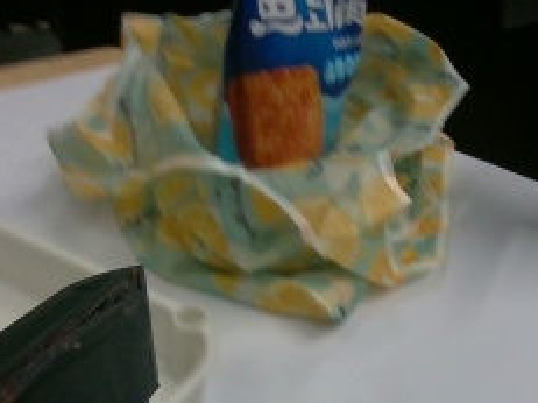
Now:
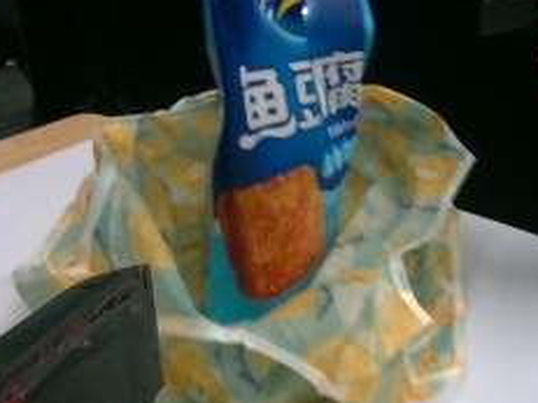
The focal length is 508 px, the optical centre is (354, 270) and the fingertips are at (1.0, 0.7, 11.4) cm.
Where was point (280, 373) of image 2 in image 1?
[273, 232]
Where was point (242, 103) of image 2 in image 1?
out of view
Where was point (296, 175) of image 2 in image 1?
[300, 73]
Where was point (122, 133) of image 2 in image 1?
[147, 28]
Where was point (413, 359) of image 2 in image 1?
[394, 248]
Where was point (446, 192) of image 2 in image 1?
[439, 113]
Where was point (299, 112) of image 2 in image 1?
[305, 13]
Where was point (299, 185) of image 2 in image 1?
[302, 82]
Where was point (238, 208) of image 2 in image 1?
[246, 92]
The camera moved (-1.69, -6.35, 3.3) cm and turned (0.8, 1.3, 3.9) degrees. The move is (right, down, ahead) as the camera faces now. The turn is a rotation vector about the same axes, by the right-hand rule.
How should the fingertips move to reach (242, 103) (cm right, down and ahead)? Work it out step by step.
Same point in image 1: out of view, so can't triangulate
Depth by eye ≈ 24.1 cm
Right of the camera = (x − centre x) × depth ÷ focal length = (242 − 354) × 24.1 ÷ 508 = -5.3 cm
Down from the camera = (y − centre y) × depth ÷ focal length = (103 − 270) × 24.1 ÷ 508 = -7.9 cm
Offset = (right, down, depth) − fingertips = (-5.3, -7.9, 24.1) − (1.0, 0.7, 11.4) = (-6.3, -8.6, 12.7) cm
Between the fingers? no
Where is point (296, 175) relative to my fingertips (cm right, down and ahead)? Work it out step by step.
Same point in image 1: (300, 73)
Lens distortion: small
Corrected for the turn = (300, 73) rotated by (-0.8, -1.3, -3.9) degrees = (276, 85)
Parallax in y = 85 − 175 = -90 px
Pixels from centre = 85 − 270 = -185 px
Depth = (focal length × move down − pixels from centre × move ahead) ÷ parallax = (508 × (-6.35) − (-185) × 3.3) ÷ (-90) = (-3225.8 − (-610.5)) ÷ (-90) = -2615.3 ÷ (-90) = 29.1 cm
Right of the camera = (x − centre x) × depth ÷ focal length = (296 − 354) × 29.1 ÷ 508 = -3.3 cm
Down from the camera = (y − centre y) × depth ÷ focal length = (175 − 270) × 29.1 ÷ 508 = -5.4 cm
Offset = (right, down, depth) − fingertips = (-3.3, -5.4, 29.1) − (1.0, 0.7, 11.4) = (-4.3, -6.1, 17.7) cm
Between the fingers? no
